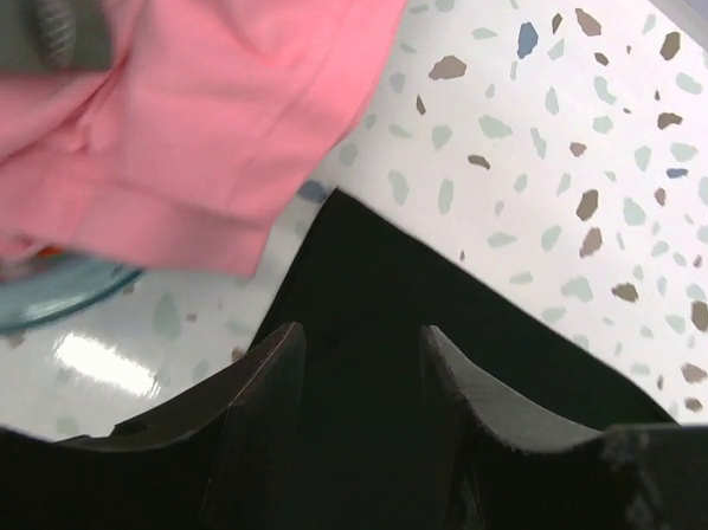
forward distance from fingertips along the gripper's axis to the coral pink t-shirt located at (201, 101): 4.5 centimetres.
the coral pink t-shirt located at (201, 101) lateral offset relative to the gripper: Left by 4.6 centimetres.
